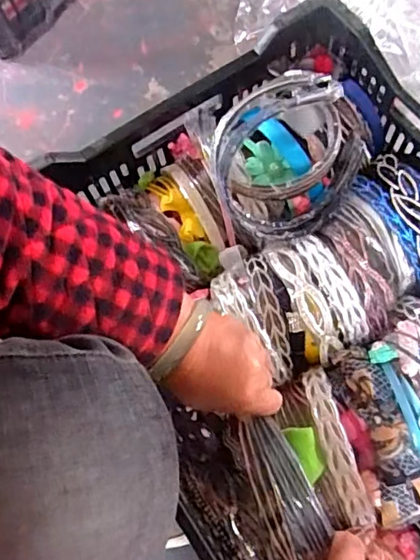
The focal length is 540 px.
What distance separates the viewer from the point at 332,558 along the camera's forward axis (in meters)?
0.354

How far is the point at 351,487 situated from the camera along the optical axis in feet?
1.497

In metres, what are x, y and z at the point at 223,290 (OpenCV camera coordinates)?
(0.013, 0.010, 0.532)

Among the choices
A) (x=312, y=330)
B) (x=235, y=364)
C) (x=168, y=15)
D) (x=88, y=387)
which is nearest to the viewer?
(x=88, y=387)

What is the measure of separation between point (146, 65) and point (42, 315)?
24.59 inches

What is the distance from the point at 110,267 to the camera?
35.5 centimetres

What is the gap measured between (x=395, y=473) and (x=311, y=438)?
0.072 meters

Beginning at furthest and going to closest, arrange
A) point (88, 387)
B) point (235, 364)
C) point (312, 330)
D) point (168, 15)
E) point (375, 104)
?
1. point (168, 15)
2. point (375, 104)
3. point (312, 330)
4. point (235, 364)
5. point (88, 387)

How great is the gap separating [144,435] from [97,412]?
0.084ft

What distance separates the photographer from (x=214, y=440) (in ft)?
1.696

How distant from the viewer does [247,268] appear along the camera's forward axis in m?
0.543

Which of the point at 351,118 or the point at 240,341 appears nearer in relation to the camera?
the point at 240,341

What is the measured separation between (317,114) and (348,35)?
97mm

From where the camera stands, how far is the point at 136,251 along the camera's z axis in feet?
1.245

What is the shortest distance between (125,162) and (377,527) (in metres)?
0.427

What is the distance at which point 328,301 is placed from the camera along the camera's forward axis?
0.501m

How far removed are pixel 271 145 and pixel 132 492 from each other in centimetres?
39.7

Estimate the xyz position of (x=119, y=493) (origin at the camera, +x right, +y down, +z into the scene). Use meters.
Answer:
(-0.036, 0.085, 0.223)

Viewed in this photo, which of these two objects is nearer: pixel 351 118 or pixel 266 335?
pixel 266 335

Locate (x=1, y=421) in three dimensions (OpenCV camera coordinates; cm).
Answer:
(-8.1, 5.5, 21.8)

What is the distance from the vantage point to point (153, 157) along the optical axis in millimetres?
598

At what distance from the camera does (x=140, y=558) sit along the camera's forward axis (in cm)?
23.5
